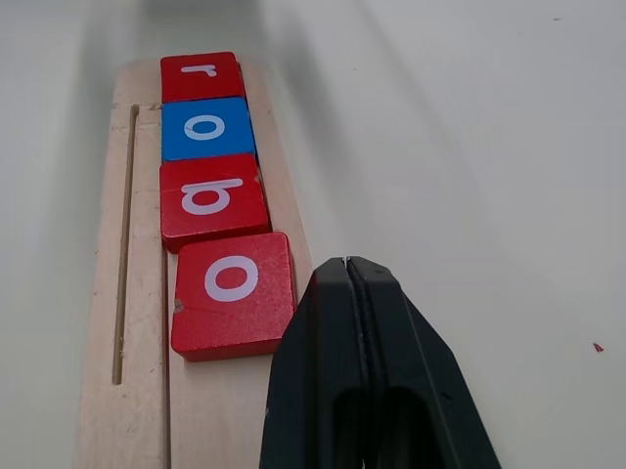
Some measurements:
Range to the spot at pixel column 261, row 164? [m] 0.139 m
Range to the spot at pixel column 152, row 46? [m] 0.191 m
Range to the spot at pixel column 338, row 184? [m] 0.150 m
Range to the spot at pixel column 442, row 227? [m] 0.142 m
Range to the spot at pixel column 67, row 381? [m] 0.103 m
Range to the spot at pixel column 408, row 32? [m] 0.215 m
